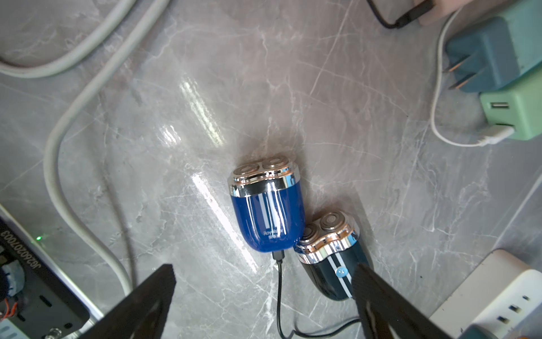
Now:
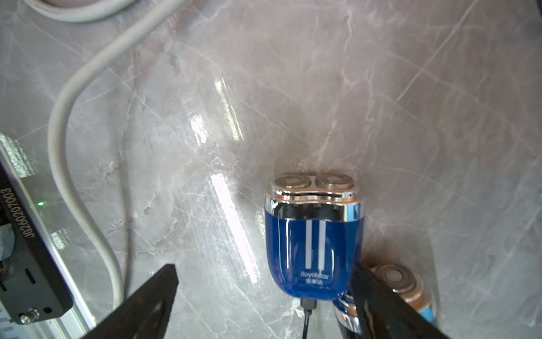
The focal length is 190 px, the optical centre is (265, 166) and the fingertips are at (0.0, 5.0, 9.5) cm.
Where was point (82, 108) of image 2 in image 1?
[62, 147]
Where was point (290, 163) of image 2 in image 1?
[245, 156]
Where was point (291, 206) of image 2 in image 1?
[246, 187]
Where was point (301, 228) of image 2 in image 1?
[257, 200]
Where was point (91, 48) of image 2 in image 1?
[59, 95]
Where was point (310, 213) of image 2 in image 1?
[260, 188]
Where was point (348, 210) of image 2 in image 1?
[286, 179]
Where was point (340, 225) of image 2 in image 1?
[283, 191]
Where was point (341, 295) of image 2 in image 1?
[297, 241]
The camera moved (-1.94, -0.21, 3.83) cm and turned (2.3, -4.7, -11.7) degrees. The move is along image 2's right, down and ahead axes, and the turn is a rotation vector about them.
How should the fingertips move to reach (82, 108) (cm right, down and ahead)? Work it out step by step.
Match in image 1: (62, 147)
Lens distortion: small
With the camera's turn undone = (62, 147) rotated by (-2.3, 4.7, 11.7) degrees = (100, 120)
Disparity in x = 100 - 82 = 18 px
Pixels from centre = 100 - 265 = -165 px
Depth = (focal length * move right - pixels from centre * move ahead) / disparity = (190 * (-1.94) - (-165) * 3.83) / 18 = (-368.6 - (-631.95)) / 18 = 263.35 / 18 = 14.6 cm
Right of the camera ≈ -14.1 cm
Down from the camera ≈ -4.2 cm
From the fingertips = (right, down, depth) - fingertips = (-14.1, -4.2, 14.6) - (0.0, 5.0, 9.5) = (-14.1, -9.2, 5.1) cm
Would closing now pinch that exact spot? no
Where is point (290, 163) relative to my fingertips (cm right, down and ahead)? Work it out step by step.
Match in image 1: (245, 156)
Lens distortion: small
With the camera's turn undone = (245, 156) rotated by (-2.3, 4.7, 11.7) degrees = (262, 161)
Disparity in x = 262 - 290 = -28 px
Pixels from centre = 262 - 265 = -3 px
Depth = (focal length * move right - pixels from centre * move ahead) / disparity = (190 * (-1.94) - (-3) * 3.83) / (-28) = (-368.6 - (-11.49)) / (-28) = -357.11 / (-28) = 12.8 cm
Right of the camera = (x - centre x) * depth / focal length = (290 - 265) * 12.8 / 190 = 1.7 cm
Down from the camera = (y - centre y) * depth / focal length = (163 - 166) * 12.8 / 190 = -0.2 cm
From the fingertips = (right, down, depth) - fingertips = (1.7, -0.2, 12.8) - (0.0, 5.0, 9.5) = (1.7, -5.2, 3.3) cm
Would closing now pinch that exact spot? no
